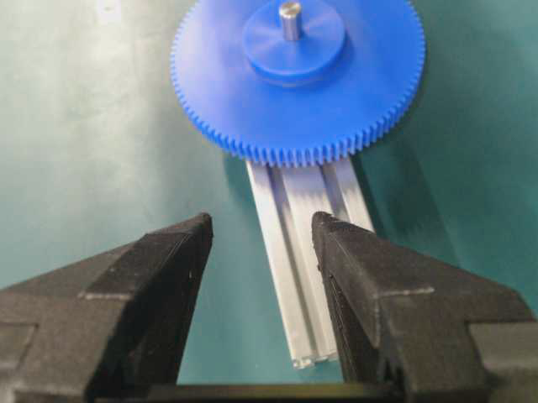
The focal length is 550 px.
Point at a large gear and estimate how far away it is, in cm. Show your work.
Location: (279, 101)
Endpoints: (172, 83), (419, 83)
Size in pixels = 419 - 172 = 247 px
Physical size ≈ 13.8 cm
Distance from the camera = focal length · physical size / size in pixels = 550 · 13.8 / 247 = 30.7 cm
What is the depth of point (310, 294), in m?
0.295
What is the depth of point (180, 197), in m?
0.345
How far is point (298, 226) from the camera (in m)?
0.312
